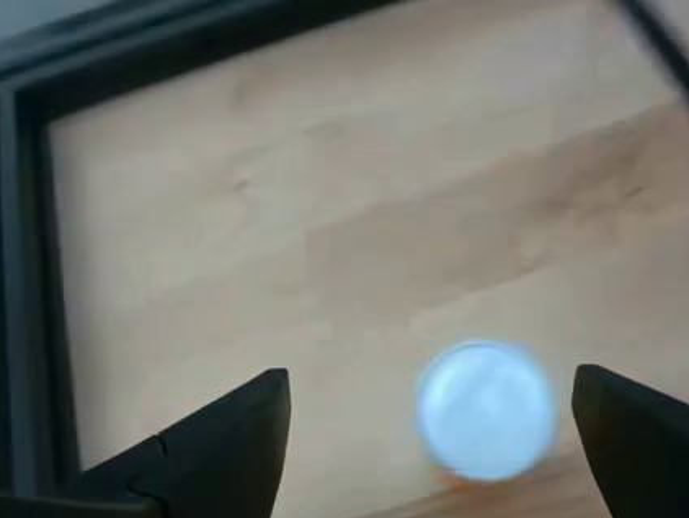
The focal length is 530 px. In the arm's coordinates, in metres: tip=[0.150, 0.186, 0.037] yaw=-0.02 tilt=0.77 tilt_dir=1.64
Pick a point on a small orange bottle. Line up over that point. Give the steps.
Small orange bottle: at (487, 410)
Going straight down, the gripper lands at: (431, 391)
Error right in the image ≈ 0.010 m
Error up in the image ≈ -0.006 m
Image right, in the arm's axes = (cos(yaw), sin(yaw)) = (cos(-0.02), sin(-0.02)) = (1.000, -0.020)
Image up, in the arm's axes = (-sin(yaw), cos(yaw)) = (0.020, 1.000)
Move = error right × image right + error up × image up = 0.010 × (1.000, -0.020) + (-0.006) × (0.020, 1.000) = (0.010, -0.006) m
New position = tip + move = (0.150, 0.186) + (0.010, -0.006) = (0.160, 0.180) m
Length of the move = √(0.010² + (-0.006)²) = 0.012 m
Lined up before moving (within 0.02 m)? 0.012 < 0.02, so yes
